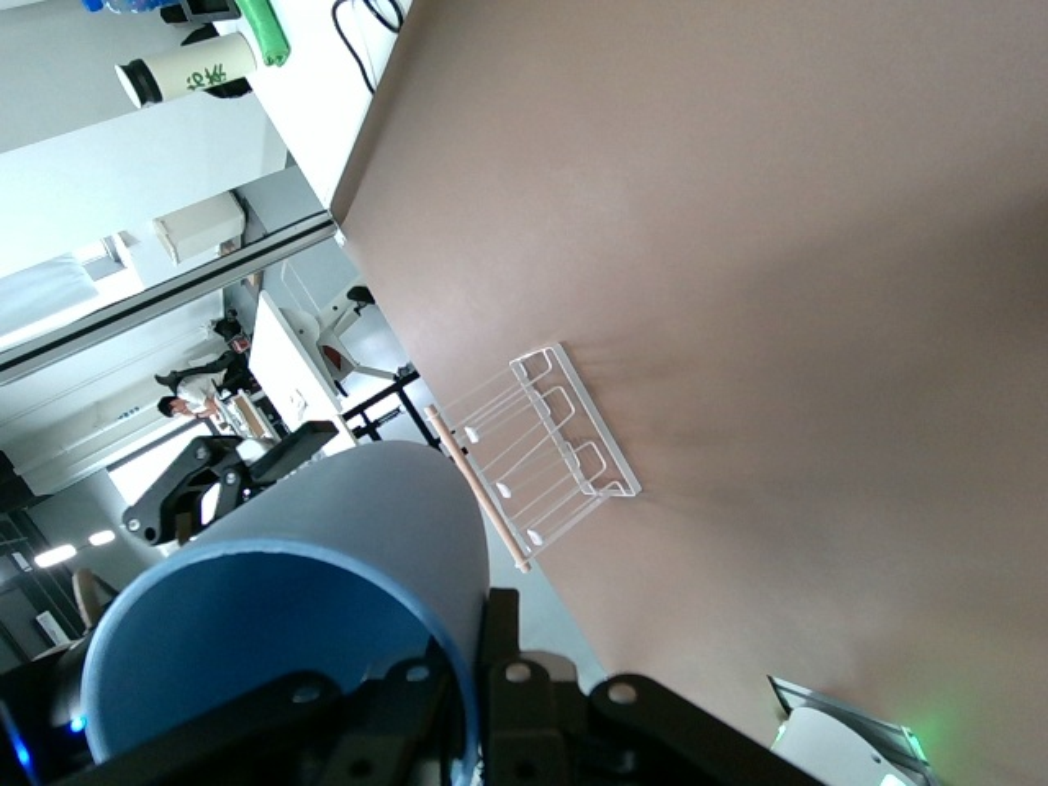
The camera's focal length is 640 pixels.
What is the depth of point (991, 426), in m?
0.430
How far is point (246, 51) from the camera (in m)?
1.120
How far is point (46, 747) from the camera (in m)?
0.258
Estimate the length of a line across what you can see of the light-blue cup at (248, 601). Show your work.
Actual size ~ 7.2 cm
Endpoints: (122, 594), (480, 615)
Size in the image = sqrt((480 - 122)**2 + (615 - 594)**2) = 359 px
